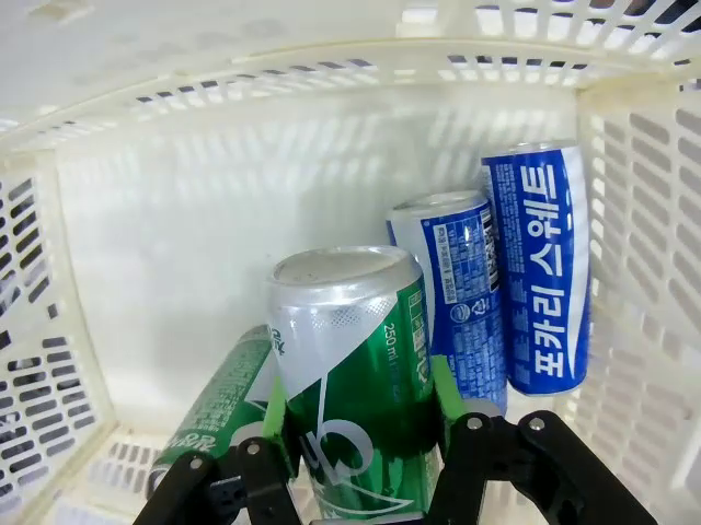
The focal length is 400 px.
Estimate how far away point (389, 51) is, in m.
0.129
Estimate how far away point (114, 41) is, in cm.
7.7
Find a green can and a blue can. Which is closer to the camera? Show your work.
Green can: at (346, 306), depth ≈ 10.4 cm
Blue can: at (537, 185), depth ≈ 16.3 cm
Comparison: 10.4 < 16.3
Closer: green can
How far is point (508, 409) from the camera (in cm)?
24.9
